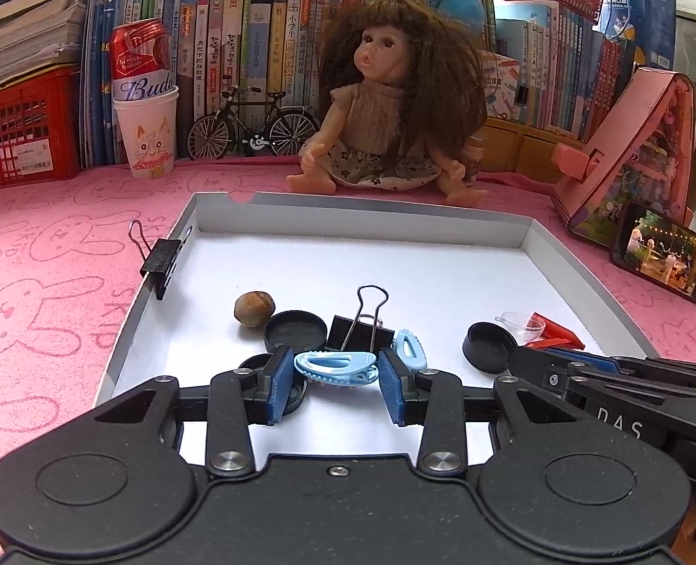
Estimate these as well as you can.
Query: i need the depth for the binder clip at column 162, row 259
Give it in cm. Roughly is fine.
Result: 18 cm or so.
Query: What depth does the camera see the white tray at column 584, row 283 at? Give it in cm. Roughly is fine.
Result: That's 24 cm.
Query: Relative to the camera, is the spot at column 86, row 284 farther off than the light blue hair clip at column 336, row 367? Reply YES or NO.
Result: YES
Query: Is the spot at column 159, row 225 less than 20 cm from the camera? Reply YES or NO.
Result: NO
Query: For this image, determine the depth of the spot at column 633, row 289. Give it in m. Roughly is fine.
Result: Its depth is about 0.30 m.
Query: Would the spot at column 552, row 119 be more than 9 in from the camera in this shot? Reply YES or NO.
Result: YES
